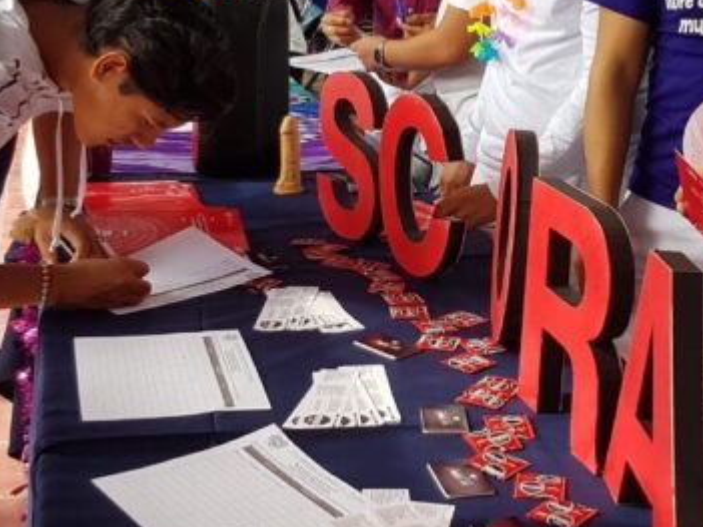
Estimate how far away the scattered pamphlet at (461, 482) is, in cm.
121.3
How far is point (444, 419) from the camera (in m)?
1.35
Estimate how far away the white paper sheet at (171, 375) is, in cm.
147.4
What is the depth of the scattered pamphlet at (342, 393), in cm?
140.6
